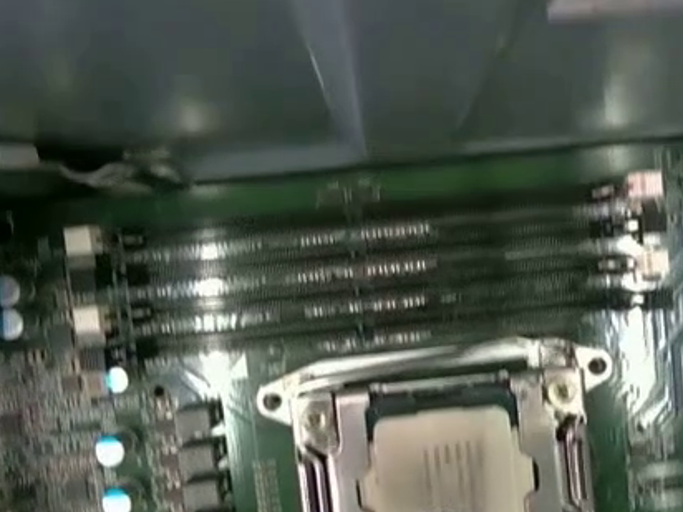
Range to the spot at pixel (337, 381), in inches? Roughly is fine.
It's about 7 inches away.
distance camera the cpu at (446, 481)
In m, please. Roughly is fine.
Roughly 0.18 meters from the viewpoint.
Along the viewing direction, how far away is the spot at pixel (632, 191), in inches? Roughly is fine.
Estimated at 7 inches.
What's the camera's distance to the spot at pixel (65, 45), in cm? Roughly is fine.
The depth is 10 centimeters.
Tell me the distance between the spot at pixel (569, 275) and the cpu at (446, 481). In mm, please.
roughly 68 millimeters
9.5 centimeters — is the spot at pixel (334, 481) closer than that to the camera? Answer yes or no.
No
